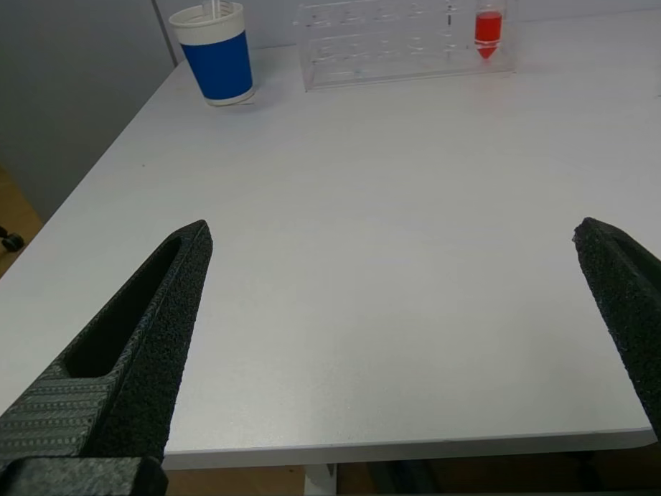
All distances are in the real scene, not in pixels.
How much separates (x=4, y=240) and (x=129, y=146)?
154.5 cm

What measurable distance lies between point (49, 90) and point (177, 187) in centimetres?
59.3

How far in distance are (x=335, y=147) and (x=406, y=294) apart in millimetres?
195

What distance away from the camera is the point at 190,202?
39.1cm

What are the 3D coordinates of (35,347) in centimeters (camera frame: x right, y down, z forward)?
(-18.0, 6.1, 29.4)

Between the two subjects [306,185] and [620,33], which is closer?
[306,185]

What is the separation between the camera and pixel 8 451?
6.6 cm

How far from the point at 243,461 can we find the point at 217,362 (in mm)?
58

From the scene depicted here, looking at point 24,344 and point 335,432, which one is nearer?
point 335,432

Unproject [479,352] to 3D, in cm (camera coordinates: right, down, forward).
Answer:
(7.9, 5.6, 24.1)

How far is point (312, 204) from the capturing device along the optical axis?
1.189 feet

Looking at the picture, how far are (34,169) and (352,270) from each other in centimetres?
91.4

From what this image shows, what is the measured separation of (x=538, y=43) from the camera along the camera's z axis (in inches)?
21.91

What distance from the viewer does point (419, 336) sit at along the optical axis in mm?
255

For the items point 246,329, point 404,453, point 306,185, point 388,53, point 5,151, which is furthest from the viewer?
point 5,151

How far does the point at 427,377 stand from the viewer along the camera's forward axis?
0.235m

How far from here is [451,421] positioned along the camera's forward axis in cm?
21.5

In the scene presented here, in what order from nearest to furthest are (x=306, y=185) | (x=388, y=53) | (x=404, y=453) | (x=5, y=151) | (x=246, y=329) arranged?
(x=404, y=453), (x=246, y=329), (x=306, y=185), (x=388, y=53), (x=5, y=151)

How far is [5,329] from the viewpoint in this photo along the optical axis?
1.019ft

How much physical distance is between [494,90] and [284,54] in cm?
31.2

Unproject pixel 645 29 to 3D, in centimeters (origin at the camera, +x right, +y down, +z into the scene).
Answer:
(39.5, -27.5, 54.9)

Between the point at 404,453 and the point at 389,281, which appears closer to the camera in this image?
the point at 404,453

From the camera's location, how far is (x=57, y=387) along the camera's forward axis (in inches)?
2.95
